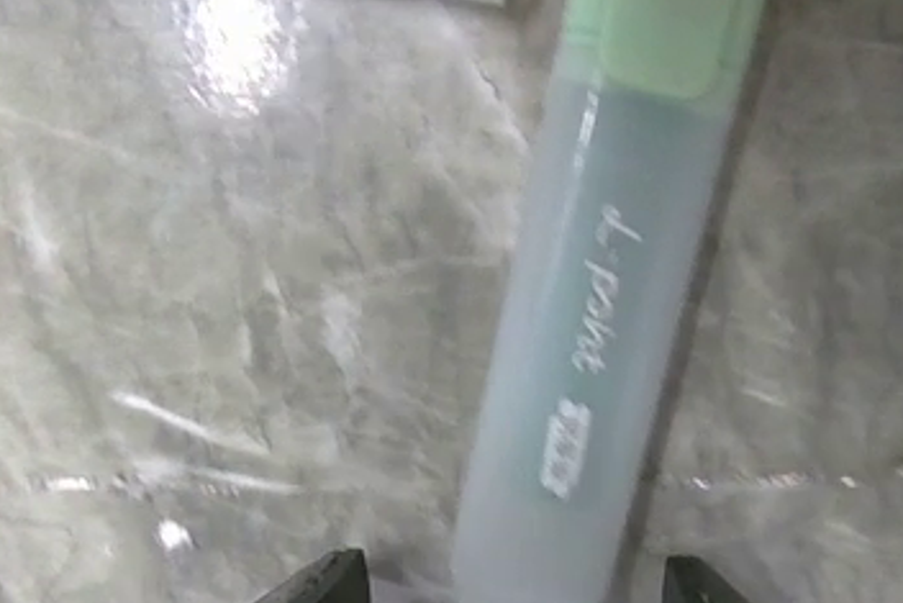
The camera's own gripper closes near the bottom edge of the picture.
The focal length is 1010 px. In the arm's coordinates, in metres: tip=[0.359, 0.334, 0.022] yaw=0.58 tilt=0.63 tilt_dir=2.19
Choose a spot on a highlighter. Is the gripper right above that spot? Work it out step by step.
Highlighter: pixel (591, 355)
Where the gripper would land: (512, 563)
Offset right in the picture ≈ 0.012 m
Offset up in the picture ≈ 0.033 m
Picture right, in the arm's axes = (cos(yaw), sin(yaw)) = (cos(0.58), sin(0.58)) = (0.836, 0.548)
Picture up, in the arm's axes = (-sin(yaw), cos(yaw)) = (-0.548, 0.836)
Move = offset right × picture right + offset up × picture up = 0.012 × (0.836, 0.548) + 0.033 × (-0.548, 0.836) = (-0.008, 0.034) m
New position = tip + move = (0.359, 0.334) + (-0.008, 0.034) = (0.351, 0.368) m
Distance to move = √((-0.008)² + 0.034²) = 0.035 m
Lined up (within 0.02 m)? 0.035 ≥ 0.02, so no
